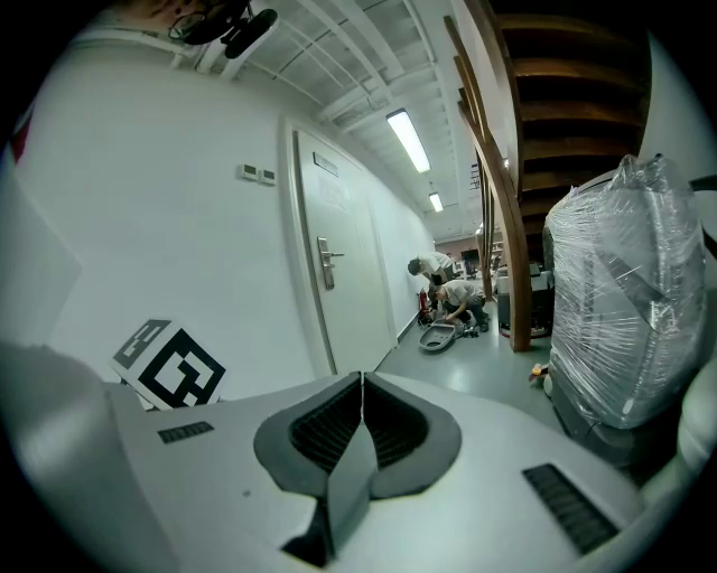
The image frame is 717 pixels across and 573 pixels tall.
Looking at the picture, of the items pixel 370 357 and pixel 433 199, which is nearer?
pixel 370 357

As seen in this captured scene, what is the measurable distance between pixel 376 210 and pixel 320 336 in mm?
1621

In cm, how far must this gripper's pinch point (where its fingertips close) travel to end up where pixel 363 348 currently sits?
137.6

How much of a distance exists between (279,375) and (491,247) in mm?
2988

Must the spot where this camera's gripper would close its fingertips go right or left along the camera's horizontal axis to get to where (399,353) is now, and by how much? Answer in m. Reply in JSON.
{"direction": "right", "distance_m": 0.457}

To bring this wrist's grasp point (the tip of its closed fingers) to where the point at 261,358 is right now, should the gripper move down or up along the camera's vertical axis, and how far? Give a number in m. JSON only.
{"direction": "down", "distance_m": 0.289}

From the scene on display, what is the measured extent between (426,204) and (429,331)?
3.73 meters

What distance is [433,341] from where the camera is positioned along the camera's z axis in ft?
5.89

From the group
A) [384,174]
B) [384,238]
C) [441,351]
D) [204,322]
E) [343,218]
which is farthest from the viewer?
[384,174]

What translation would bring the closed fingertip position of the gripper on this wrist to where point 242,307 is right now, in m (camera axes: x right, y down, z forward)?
(-0.504, 0.041, 0.550)

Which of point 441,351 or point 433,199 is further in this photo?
point 433,199

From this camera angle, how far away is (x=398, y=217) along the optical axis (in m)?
2.70

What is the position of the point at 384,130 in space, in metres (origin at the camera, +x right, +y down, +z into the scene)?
(0.336, -2.040, 1.751)

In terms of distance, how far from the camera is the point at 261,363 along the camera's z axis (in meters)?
0.69

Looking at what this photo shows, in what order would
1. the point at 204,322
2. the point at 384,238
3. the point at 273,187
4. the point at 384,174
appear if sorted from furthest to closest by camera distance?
1. the point at 384,174
2. the point at 384,238
3. the point at 273,187
4. the point at 204,322

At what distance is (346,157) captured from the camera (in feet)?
5.02

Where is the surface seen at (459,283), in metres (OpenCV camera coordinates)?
(1.358, -0.028, 2.095)

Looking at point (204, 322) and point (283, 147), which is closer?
point (204, 322)

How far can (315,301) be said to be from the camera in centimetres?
102.4

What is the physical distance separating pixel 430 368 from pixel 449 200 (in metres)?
4.49

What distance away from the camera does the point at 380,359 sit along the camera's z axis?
5.339ft

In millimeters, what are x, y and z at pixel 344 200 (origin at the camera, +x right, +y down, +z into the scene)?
(-129, -748, 1398)

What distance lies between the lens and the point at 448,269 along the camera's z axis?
8.310 ft

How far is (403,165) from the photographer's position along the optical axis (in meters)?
2.58

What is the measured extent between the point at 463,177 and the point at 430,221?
177.5 centimetres

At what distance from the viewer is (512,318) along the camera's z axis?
3.781 feet

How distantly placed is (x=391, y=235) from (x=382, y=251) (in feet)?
1.81
